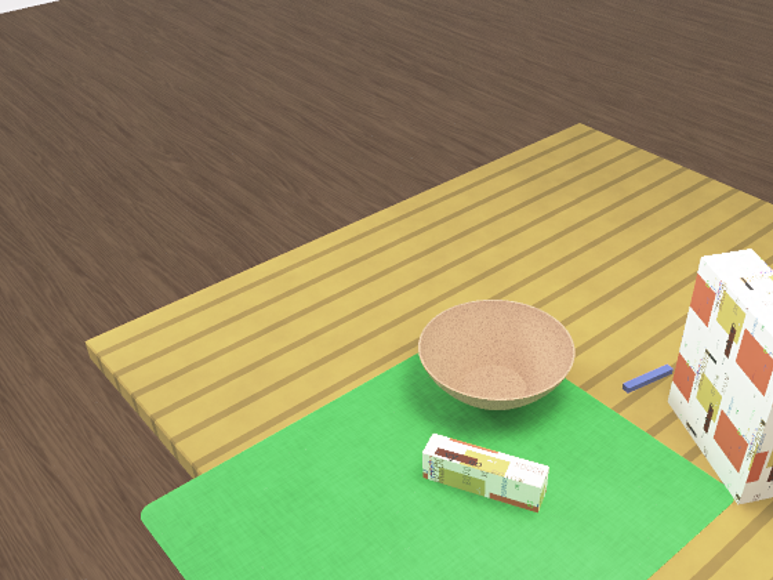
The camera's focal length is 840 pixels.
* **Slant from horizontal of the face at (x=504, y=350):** 44 deg
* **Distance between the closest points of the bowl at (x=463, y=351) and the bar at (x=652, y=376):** 7.2 centimetres
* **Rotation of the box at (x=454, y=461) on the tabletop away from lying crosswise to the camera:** 24 deg
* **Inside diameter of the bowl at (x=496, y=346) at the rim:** 15.3 centimetres
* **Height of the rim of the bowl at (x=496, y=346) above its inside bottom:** 5.5 centimetres
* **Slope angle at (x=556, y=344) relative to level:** 57 deg
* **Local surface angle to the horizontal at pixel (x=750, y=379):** 90 deg
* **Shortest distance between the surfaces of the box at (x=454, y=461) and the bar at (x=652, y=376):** 16.6 centimetres
